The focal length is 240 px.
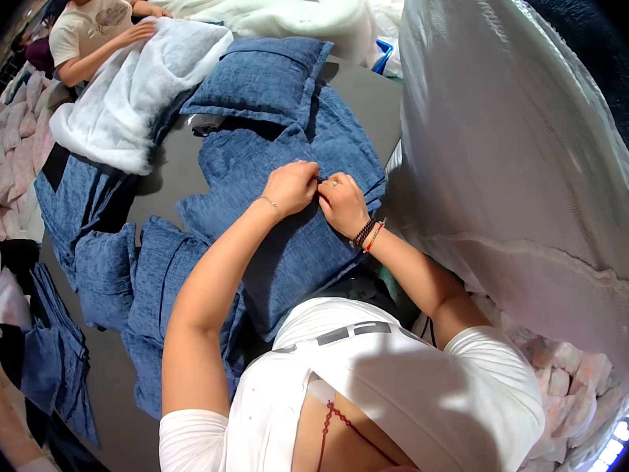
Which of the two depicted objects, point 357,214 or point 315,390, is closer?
point 315,390

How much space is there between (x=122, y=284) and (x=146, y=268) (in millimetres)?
122

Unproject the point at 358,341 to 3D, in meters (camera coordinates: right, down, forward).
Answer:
(0.044, 0.106, 0.224)

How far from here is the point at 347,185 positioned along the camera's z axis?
1.357 ft

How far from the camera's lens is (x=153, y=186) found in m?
0.565

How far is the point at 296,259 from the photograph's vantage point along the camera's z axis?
423 millimetres

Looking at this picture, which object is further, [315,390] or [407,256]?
[407,256]

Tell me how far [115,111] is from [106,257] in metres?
0.417

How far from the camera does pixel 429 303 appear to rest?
35.6 centimetres

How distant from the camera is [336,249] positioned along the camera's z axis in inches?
17.98

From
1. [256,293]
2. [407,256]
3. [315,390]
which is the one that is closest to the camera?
[315,390]

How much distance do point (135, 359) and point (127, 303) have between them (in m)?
0.149

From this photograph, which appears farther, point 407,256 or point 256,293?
point 256,293

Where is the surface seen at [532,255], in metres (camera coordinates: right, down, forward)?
(0.198, 0.015, 0.151)

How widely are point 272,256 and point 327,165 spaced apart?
26.8cm

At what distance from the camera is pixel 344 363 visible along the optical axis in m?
0.207

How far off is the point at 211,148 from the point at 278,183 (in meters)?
0.322

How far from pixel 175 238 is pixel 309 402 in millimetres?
439

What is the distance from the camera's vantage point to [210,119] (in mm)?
567

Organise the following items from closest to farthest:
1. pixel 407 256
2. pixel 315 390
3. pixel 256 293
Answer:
pixel 315 390
pixel 407 256
pixel 256 293

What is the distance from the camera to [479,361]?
0.161 metres

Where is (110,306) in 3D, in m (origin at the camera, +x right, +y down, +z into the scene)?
(-0.524, 0.174, 0.437)

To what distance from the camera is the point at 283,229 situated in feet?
1.367
